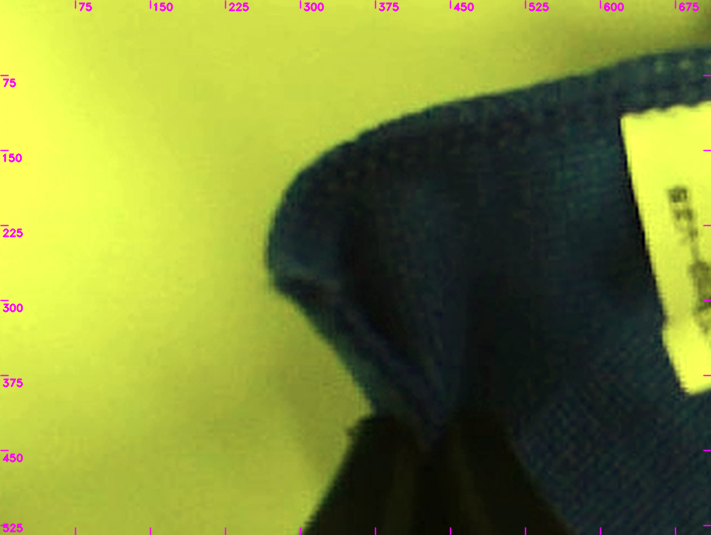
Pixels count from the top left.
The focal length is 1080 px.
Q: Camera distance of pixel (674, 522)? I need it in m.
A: 0.147
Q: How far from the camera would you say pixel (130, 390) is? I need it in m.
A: 0.162
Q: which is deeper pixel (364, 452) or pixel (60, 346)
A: pixel (60, 346)
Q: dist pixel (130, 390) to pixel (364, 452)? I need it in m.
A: 0.064
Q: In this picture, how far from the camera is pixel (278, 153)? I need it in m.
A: 0.163
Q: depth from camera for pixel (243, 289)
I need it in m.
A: 0.163
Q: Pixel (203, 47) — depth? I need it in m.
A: 0.164
